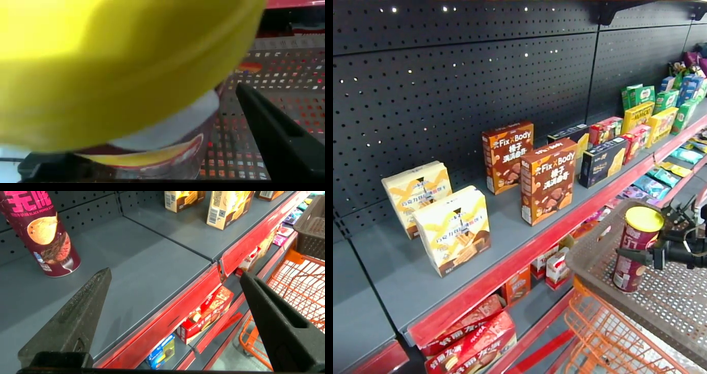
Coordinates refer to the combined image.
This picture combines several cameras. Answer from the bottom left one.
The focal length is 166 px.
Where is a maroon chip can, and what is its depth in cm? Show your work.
Position in the image: (45, 236)
Edges: (21, 239), (59, 219)
Apparent span = √((59 - 21)² + (239 - 219)²) = 43 px
Real span ≈ 5.8 cm
Depth = focal length · real span / apparent span = 166 · 5.8 / 43 = 22.4 cm
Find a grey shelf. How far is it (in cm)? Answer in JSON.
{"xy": [152, 267], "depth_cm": 28.3}
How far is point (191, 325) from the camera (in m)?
0.527
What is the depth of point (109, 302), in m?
0.240
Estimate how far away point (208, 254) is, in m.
0.302
